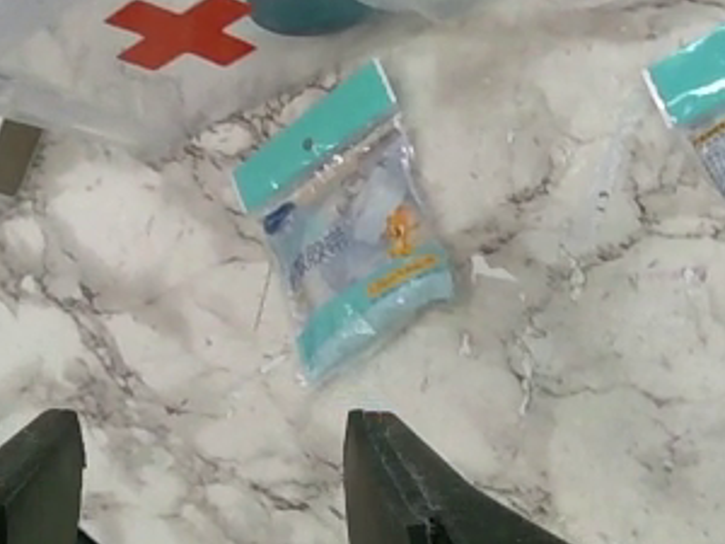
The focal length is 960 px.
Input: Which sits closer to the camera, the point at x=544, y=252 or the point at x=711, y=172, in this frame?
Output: the point at x=711, y=172
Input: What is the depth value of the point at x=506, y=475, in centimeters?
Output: 30.3 centimetres
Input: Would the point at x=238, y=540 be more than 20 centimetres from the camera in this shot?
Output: yes
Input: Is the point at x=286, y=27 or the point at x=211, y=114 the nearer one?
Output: the point at x=286, y=27
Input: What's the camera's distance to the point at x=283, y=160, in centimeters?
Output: 37.1 centimetres
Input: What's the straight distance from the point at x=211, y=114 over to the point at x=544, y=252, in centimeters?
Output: 17.1 centimetres
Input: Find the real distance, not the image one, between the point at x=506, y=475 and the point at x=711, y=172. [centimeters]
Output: 10.8 centimetres
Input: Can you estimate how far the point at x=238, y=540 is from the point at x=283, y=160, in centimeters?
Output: 14.9 centimetres
